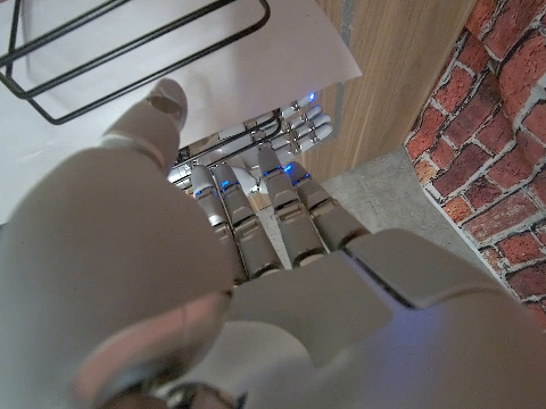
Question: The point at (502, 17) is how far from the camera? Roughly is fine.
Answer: Maybe 17 in.

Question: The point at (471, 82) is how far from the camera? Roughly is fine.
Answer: Maybe 23 in.

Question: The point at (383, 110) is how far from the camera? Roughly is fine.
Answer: Maybe 25 in.

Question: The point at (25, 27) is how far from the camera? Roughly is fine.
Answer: Maybe 7 in.

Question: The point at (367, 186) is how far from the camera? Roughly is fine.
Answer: Maybe 32 in.

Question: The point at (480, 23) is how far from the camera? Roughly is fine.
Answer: Maybe 19 in.

